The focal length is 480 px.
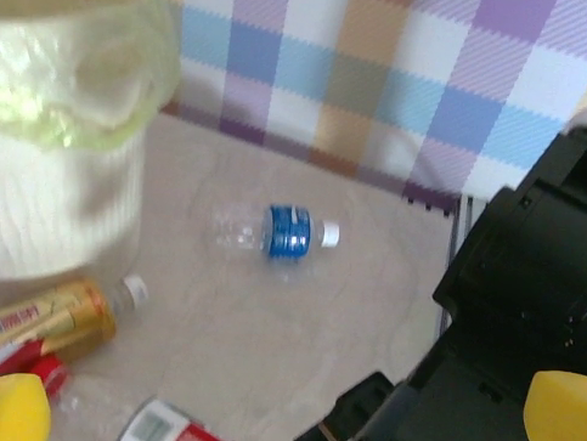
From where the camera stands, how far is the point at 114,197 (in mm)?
434

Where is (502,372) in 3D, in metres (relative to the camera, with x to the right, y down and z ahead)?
(0.078, 0.057, 0.179)

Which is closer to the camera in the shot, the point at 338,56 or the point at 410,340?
the point at 410,340

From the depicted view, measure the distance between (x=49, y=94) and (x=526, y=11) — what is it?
23.42 inches

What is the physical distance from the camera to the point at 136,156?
0.440 m

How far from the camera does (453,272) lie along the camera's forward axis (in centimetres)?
19.9

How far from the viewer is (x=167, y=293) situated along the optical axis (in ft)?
1.710

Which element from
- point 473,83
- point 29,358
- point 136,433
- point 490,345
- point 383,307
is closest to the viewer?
point 490,345

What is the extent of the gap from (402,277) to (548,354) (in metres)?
0.438

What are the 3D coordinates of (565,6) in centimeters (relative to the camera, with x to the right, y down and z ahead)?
(34.7, -27.2, 60.9)

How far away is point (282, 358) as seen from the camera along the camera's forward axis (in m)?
0.488

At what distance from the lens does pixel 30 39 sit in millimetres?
286

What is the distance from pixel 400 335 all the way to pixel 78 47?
0.427 meters

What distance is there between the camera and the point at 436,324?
56.4 cm

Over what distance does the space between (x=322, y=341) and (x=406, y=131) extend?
1.324 ft

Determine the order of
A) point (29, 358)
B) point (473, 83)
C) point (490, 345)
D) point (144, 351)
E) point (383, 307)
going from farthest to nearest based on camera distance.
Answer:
point (473, 83)
point (383, 307)
point (144, 351)
point (29, 358)
point (490, 345)

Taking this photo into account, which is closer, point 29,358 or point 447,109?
point 29,358

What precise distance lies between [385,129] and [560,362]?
63.6 cm

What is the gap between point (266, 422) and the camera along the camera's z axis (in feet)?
1.422

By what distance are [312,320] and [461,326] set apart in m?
0.348

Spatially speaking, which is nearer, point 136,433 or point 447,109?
point 136,433

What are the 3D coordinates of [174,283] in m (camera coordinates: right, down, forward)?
(-0.134, 0.071, 0.534)

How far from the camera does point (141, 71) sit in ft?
1.214
